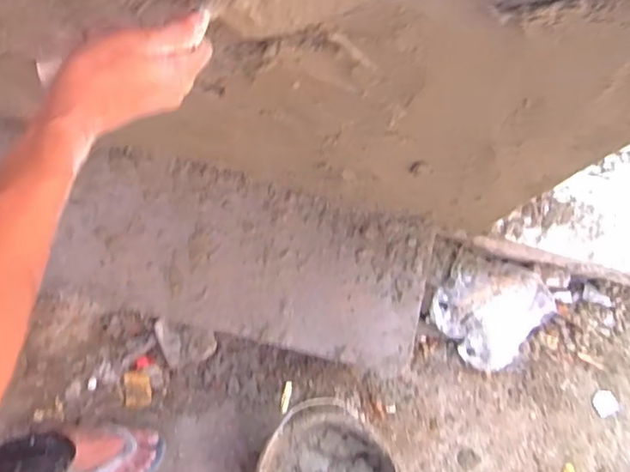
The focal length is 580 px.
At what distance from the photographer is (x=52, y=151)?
40.2 cm

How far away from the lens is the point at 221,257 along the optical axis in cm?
112.2

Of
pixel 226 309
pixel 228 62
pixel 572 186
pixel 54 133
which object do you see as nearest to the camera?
pixel 54 133

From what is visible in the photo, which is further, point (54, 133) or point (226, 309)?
point (226, 309)

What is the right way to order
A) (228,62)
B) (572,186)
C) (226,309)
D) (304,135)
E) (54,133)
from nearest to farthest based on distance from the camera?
(54,133) < (228,62) < (304,135) < (226,309) < (572,186)

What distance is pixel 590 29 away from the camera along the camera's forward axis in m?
0.453

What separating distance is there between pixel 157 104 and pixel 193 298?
0.684m

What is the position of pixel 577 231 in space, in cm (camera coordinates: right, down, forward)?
(50.9, -0.9, 113.4)

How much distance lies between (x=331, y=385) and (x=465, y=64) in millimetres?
808

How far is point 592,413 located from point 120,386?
3.216ft

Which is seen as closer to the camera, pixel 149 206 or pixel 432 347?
pixel 149 206

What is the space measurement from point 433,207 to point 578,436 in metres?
0.582

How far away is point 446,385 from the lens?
4.031 feet

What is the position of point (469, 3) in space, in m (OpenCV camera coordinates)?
(0.125, -0.187, 0.470)

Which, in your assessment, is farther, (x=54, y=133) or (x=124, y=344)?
(x=124, y=344)

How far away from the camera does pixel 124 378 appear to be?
3.960 feet

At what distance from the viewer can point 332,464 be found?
1062 mm

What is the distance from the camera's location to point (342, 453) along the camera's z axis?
1.058 m

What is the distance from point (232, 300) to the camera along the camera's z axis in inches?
43.51

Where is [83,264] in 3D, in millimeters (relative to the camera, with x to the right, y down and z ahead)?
(-436, 54, 1102)

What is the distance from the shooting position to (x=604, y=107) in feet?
1.812

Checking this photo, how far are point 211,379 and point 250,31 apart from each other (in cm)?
85.4

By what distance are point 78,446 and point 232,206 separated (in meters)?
0.550
